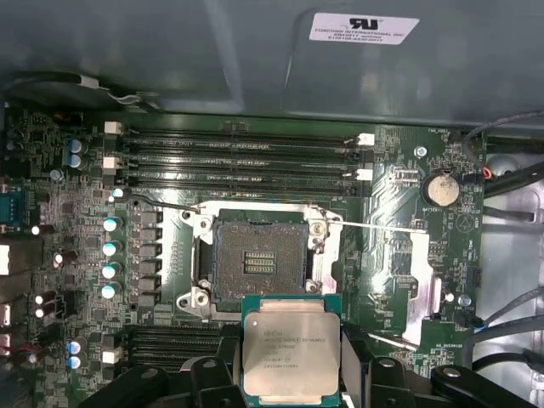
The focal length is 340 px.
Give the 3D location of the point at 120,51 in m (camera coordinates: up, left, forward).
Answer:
(0.062, 0.060, 0.131)

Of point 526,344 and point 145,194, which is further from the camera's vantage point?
point 526,344

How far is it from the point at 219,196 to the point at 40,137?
0.390 feet

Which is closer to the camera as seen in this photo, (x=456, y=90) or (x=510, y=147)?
(x=456, y=90)

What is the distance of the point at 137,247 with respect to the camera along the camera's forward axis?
0.213 m

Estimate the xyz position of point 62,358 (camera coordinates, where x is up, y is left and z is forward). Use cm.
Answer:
(-9.7, 13.5, 21.5)

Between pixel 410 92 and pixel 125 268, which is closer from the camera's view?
pixel 410 92

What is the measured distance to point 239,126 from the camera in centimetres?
21.2

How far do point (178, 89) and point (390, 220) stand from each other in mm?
149

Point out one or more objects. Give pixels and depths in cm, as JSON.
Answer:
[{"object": "cpu", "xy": [290, 356], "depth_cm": 14.4}, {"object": "socket", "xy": [259, 258], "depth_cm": 21.3}, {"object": "motherboard", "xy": [399, 280], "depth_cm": 21.9}]

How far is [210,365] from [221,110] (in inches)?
5.91

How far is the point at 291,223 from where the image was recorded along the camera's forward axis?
0.212 m

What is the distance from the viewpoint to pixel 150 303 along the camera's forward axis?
0.687 ft

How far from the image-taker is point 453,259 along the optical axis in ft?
0.719

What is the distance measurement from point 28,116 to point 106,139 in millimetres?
62

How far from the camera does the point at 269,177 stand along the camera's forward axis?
8.37 inches

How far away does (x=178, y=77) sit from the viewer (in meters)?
0.157

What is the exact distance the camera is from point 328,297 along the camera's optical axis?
151mm
